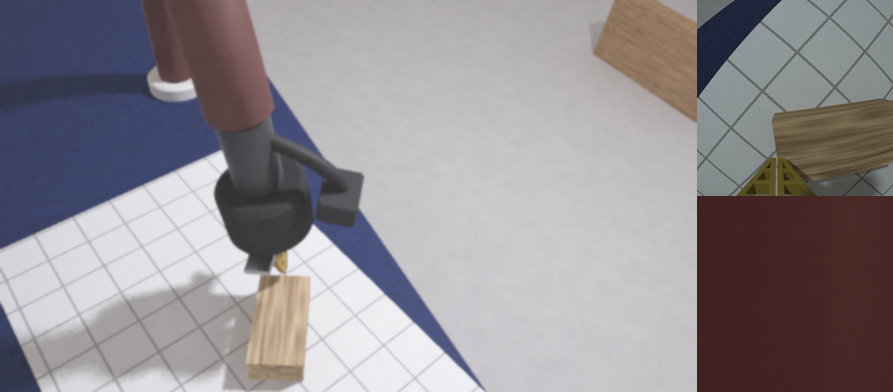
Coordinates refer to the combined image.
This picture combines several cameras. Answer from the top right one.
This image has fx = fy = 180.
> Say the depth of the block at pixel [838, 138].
12.8 cm
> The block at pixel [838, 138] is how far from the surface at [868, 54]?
8.4 cm
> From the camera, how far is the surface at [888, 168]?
16.8 cm
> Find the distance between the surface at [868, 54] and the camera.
15.4 cm
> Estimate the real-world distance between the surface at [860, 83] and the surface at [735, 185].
15.9 cm
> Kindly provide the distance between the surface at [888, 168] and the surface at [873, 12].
16.5 cm
